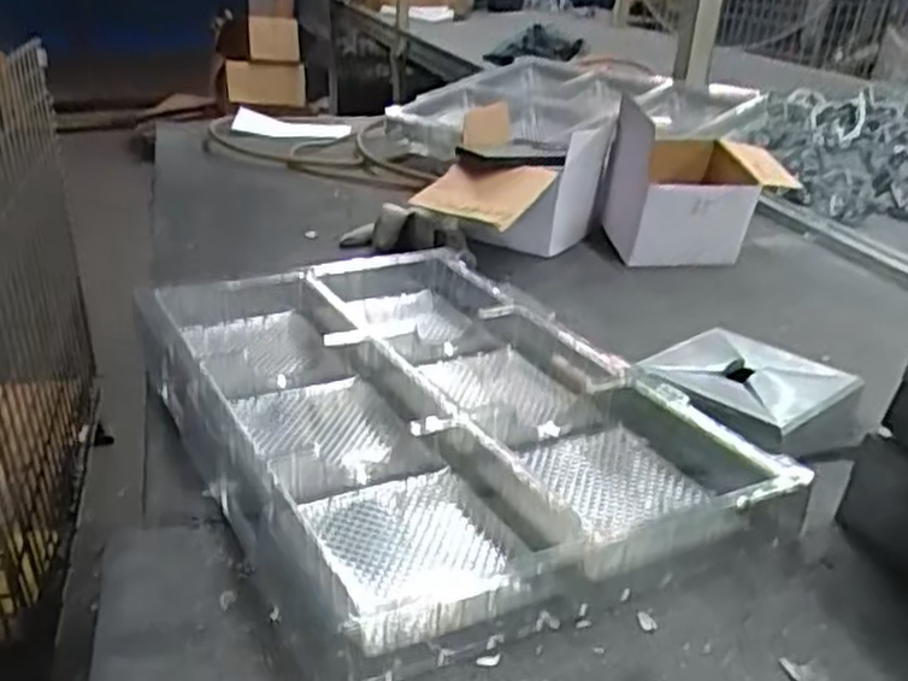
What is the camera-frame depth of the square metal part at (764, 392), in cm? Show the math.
Opposite edges: (637, 362), (859, 441)
Physical size across the line of sight ≈ 18.4 cm
Apparent size = √((859 − 637)² + (441 − 362)²) = 236 px
Focal length ≈ 850 px
Distance from the camera = focal length × physical size ÷ apparent size = 850 × 18.4 ÷ 236 = 66.3 cm
